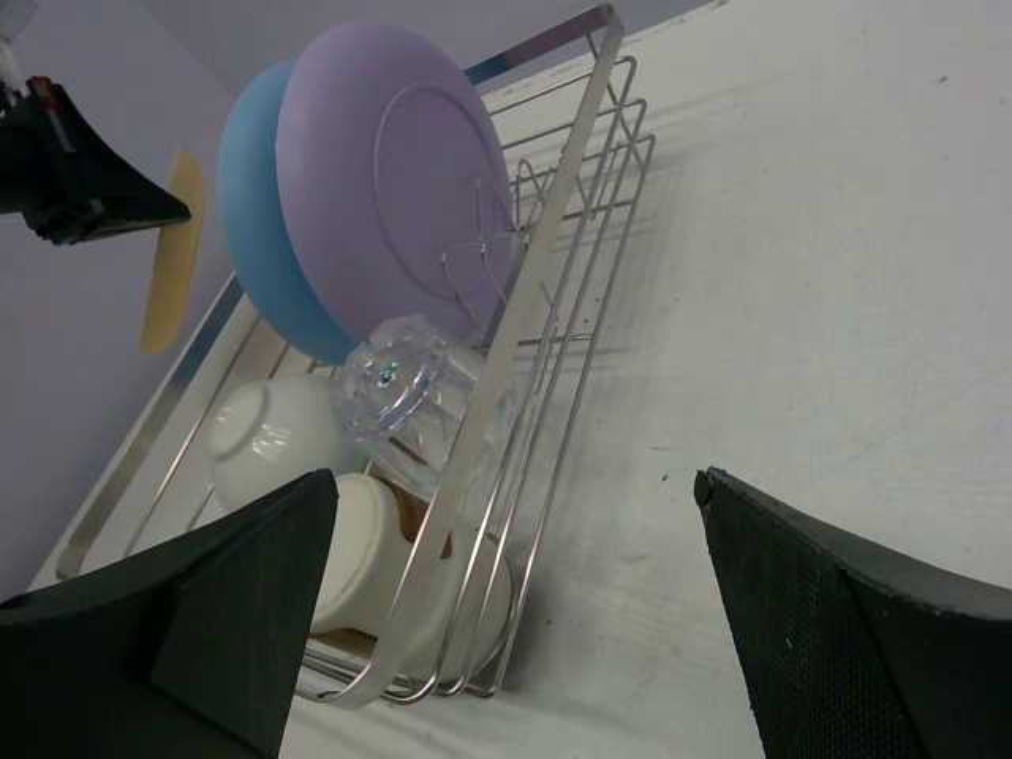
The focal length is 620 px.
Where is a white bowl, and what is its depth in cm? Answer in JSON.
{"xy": [275, 434], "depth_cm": 37.9}
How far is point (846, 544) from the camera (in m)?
0.09
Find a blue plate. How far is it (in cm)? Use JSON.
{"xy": [264, 261], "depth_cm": 33.6}
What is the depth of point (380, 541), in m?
0.23
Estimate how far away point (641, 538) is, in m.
0.30
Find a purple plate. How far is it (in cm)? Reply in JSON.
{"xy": [388, 141], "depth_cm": 32.5}
